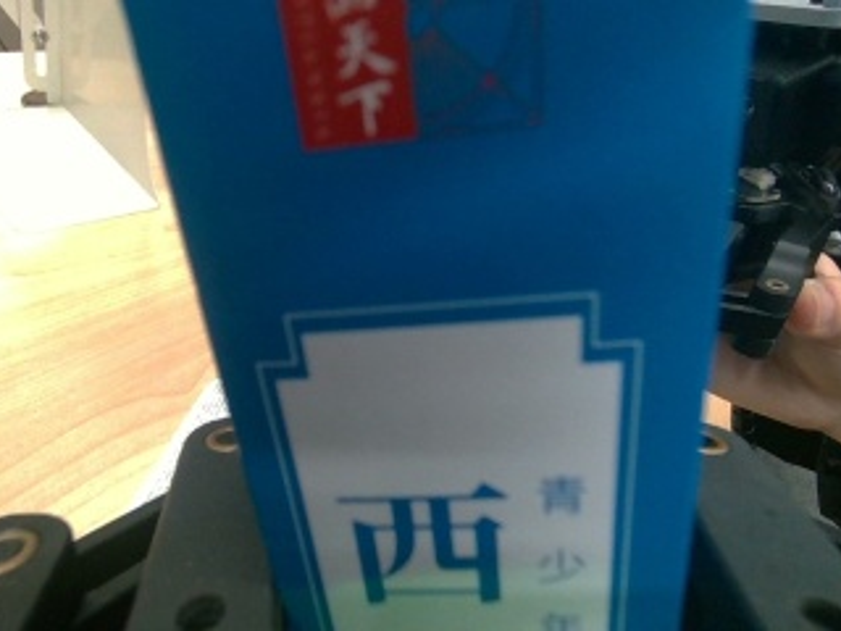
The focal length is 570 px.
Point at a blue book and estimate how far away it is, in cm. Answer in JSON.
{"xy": [450, 161], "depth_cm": 4.2}
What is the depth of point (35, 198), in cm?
33.3
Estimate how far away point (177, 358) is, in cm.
28.3
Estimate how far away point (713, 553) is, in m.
0.06
